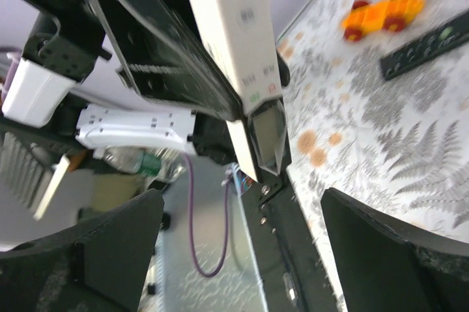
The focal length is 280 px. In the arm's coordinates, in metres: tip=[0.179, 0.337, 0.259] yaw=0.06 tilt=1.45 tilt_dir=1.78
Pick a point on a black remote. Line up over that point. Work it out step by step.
Black remote: pixel (460, 32)
Going straight down, the gripper lands at: (429, 250)
Offset right in the picture ~ 0.104 m
Offset up in the picture ~ 0.218 m
Picture right, in the arm's axes = (cos(yaw), sin(yaw)) = (cos(0.06), sin(0.06)) = (0.998, 0.060)
Picture up, in the arm's axes = (-sin(yaw), cos(yaw)) = (-0.060, 0.998)
Move = offset right * picture right + offset up * picture up = 0.104 * (0.998, 0.060) + 0.218 * (-0.060, 0.998) = (0.091, 0.224) m
Target = tip + move = (0.179, 0.337) + (0.091, 0.224) = (0.270, 0.561) m
Distance to move = sqrt(0.091**2 + 0.224**2) = 0.242 m
Lined up before the move (within 0.02 m)? 0.242 >= 0.02, so no
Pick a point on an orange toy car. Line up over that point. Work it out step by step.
Orange toy car: pixel (389, 14)
Going straight down, the gripper lands at: (429, 250)
Offset right in the picture ~ 0.053 m (as if seen from straight overhead; perspective puts the point's pixel left of the landing spot)
Offset up in the picture ~ 0.294 m
Picture right, in the arm's axes = (cos(yaw), sin(yaw)) = (cos(0.06), sin(0.06)) = (0.998, 0.060)
Picture up, in the arm's axes = (-sin(yaw), cos(yaw)) = (-0.060, 0.998)
Move = offset right * picture right + offset up * picture up = 0.053 * (0.998, 0.060) + 0.294 * (-0.060, 0.998) = (0.035, 0.297) m
Target = tip + move = (0.179, 0.337) + (0.035, 0.297) = (0.214, 0.634) m
Distance to move = sqrt(0.035**2 + 0.297**2) = 0.299 m
Lined up before the move (within 0.02 m)? 0.299 >= 0.02, so no
